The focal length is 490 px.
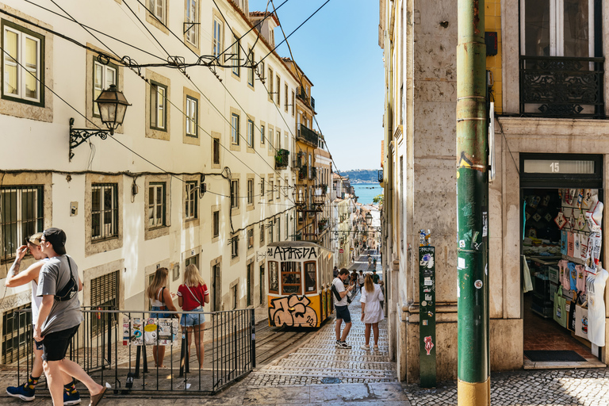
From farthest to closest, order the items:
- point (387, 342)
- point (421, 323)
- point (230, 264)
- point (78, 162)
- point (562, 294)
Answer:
point (230, 264)
point (387, 342)
point (78, 162)
point (562, 294)
point (421, 323)

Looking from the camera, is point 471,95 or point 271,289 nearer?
point 471,95

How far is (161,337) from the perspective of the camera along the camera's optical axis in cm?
592

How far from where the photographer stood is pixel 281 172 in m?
29.7

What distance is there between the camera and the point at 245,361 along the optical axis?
7.29m

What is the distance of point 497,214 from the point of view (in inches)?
257

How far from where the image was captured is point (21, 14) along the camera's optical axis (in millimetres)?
7930

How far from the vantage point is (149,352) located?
7.55 m

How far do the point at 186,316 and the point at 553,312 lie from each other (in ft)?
20.5

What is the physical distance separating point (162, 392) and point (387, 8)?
13942 millimetres

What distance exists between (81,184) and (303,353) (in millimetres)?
5403

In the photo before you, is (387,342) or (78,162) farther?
(387,342)

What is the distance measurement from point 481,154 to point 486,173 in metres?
0.14

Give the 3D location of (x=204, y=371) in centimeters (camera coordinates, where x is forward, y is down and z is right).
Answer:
(661, 225, -134)

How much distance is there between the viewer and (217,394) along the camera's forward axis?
5.70 metres

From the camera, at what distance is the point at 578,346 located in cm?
729

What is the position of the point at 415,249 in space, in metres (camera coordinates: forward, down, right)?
(6.46, 0.61, 1.45)

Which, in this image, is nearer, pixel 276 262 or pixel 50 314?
pixel 50 314

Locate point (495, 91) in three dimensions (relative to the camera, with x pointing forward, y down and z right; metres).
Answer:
(6.67, -1.50, 2.57)

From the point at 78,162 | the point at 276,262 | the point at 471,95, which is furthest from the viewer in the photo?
the point at 276,262

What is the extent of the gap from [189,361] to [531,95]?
652 cm

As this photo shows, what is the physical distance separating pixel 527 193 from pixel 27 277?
888 cm

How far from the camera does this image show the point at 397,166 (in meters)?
9.90
